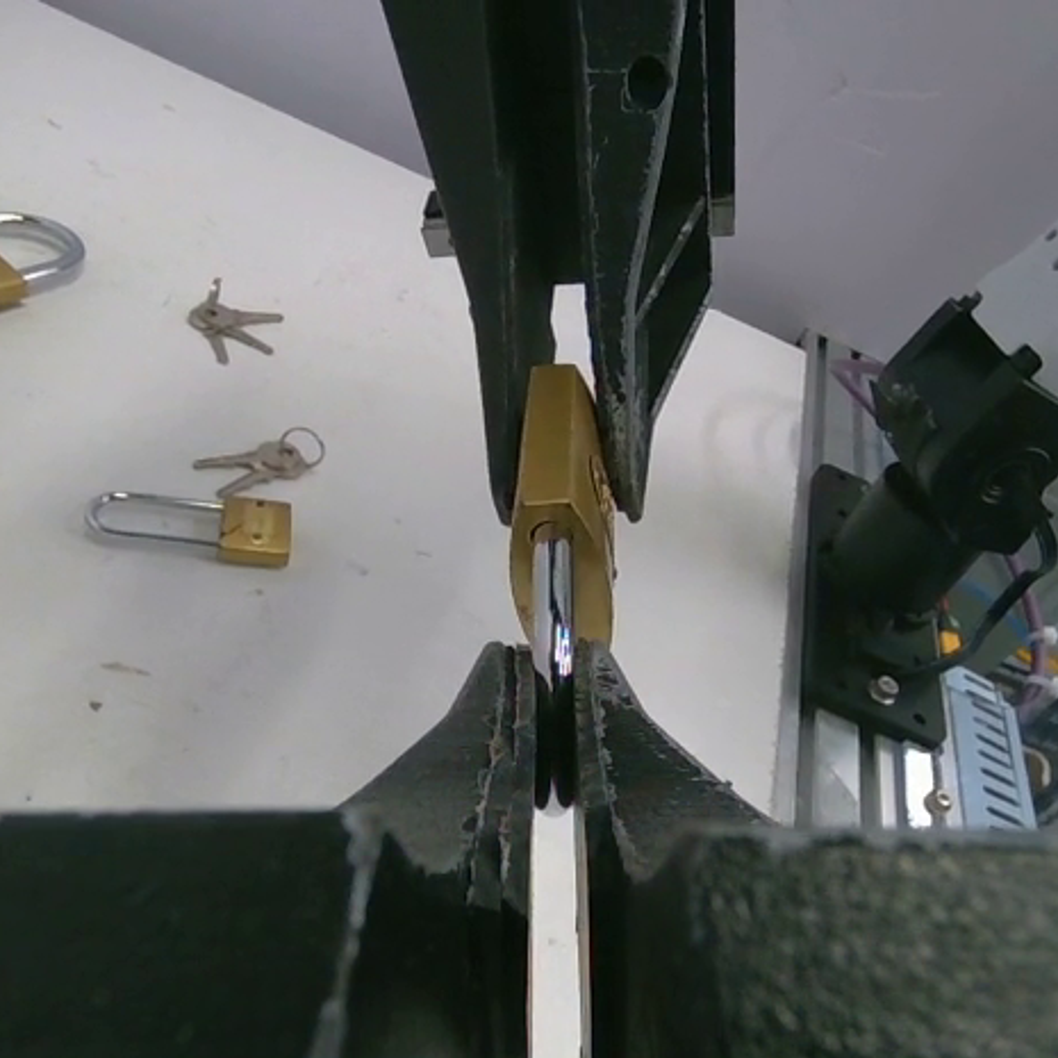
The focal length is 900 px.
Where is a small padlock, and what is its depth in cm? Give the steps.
Position in the image: (255, 529)
Opposite edges: (86, 517), (290, 534)
Span in the image = √((290 - 86)² + (534 - 517)²) = 205 px
Physical span ≈ 7.5 cm
Distance = focal length · physical span / span in the image = 900 · 7.5 / 205 = 32.9 cm
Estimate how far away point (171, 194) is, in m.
0.522
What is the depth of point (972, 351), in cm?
38.1
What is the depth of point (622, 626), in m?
0.391
